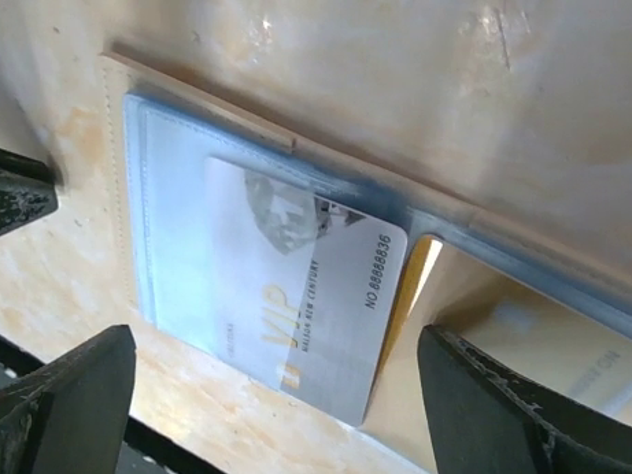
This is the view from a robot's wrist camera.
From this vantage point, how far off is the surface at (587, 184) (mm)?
116 mm
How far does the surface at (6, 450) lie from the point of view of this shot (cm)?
7.5 cm
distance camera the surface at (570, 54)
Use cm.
10.4 cm
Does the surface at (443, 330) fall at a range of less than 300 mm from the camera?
yep
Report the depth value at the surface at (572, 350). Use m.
0.142 m
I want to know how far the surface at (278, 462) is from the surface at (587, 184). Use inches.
7.4 in
